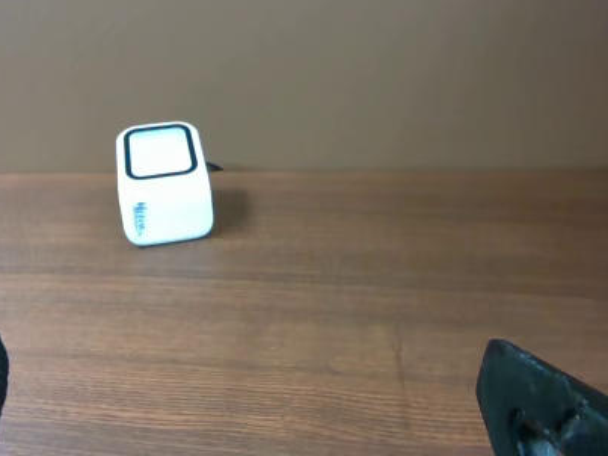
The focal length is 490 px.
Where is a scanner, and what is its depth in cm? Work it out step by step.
Location: (165, 181)
Edges: (118, 188), (210, 178)
Size in pixels = sqrt((210 - 118)**2 + (188 - 178)**2) = 93 px
True size ~ 8.9 cm
Depth = focal length * true size / size in pixels = 490 * 8.9 / 93 = 46.9 cm
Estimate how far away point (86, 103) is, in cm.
62.6
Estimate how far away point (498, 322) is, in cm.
36.6
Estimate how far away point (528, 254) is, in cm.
44.2
